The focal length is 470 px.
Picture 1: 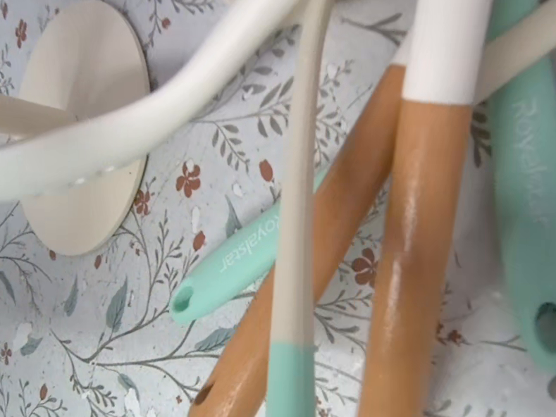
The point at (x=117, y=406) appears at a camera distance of 26.1 centimetres.
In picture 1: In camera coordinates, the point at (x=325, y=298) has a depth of 19.0 centimetres.
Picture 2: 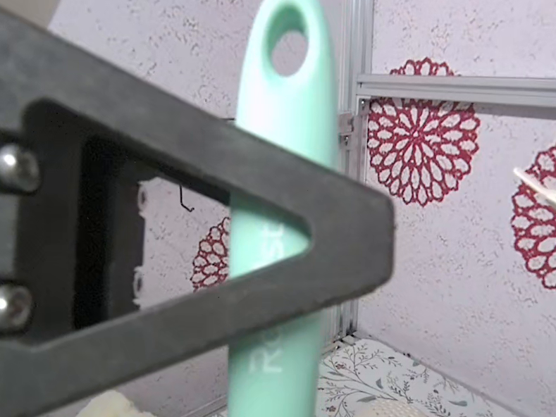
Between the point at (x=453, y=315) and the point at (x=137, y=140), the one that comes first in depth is the point at (x=137, y=140).
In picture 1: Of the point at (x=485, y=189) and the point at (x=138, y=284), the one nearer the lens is the point at (x=485, y=189).
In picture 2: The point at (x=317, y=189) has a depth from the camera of 8.8 centimetres.
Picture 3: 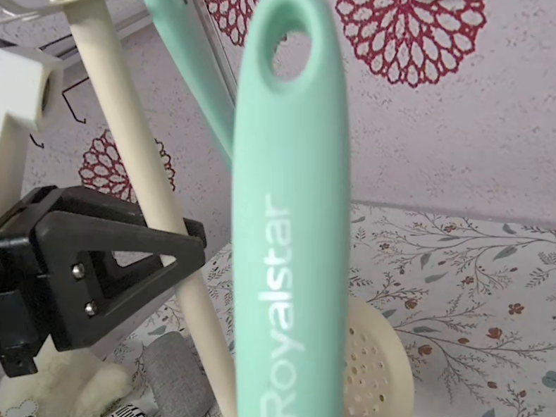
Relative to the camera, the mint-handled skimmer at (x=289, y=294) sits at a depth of 6.6 centimetres.
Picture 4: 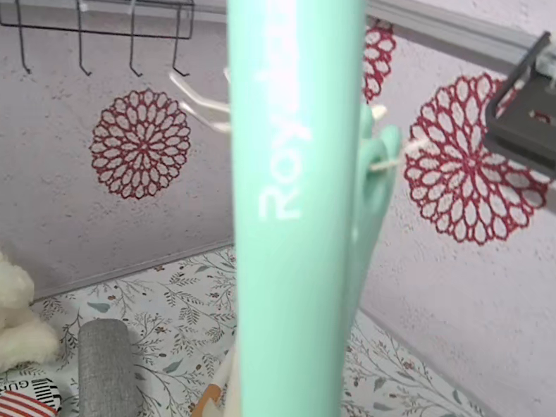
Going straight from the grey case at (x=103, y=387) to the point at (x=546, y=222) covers 56.3 centimetres.
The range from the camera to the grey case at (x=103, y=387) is 51.6 centimetres.
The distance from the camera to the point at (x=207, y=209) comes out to 92.5 centimetres.
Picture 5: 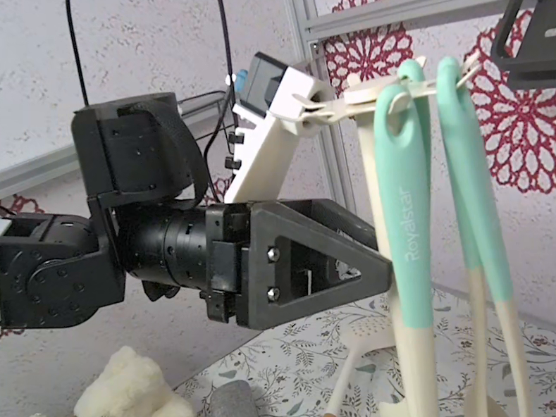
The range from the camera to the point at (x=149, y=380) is 60.3 centimetres.
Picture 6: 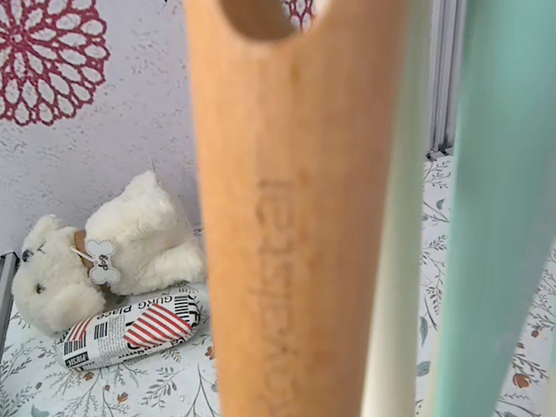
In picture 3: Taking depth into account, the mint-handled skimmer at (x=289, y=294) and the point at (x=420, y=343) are 50.4 centimetres apart.
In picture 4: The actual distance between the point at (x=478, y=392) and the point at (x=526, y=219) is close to 25.6 centimetres.
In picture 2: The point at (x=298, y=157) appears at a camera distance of 8.9 centimetres.
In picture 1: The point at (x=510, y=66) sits 14.1 centimetres from the camera.
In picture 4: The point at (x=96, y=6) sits 62.7 centimetres from the camera.
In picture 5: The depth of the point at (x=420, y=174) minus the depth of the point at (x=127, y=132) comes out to -6.0 centimetres.
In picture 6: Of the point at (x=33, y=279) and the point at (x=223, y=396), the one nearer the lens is the point at (x=223, y=396).
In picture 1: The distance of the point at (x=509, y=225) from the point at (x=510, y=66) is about 4.3 centimetres.
